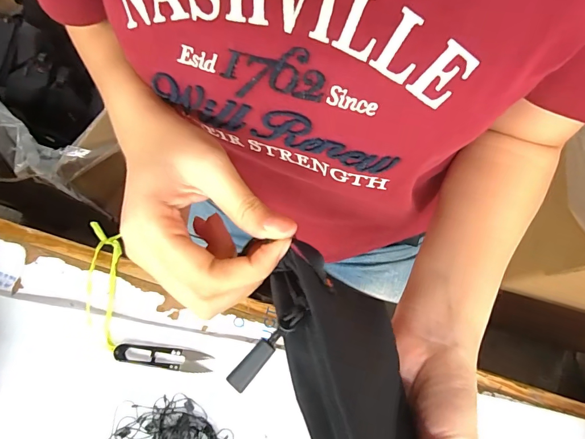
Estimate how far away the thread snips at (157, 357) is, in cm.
39.9
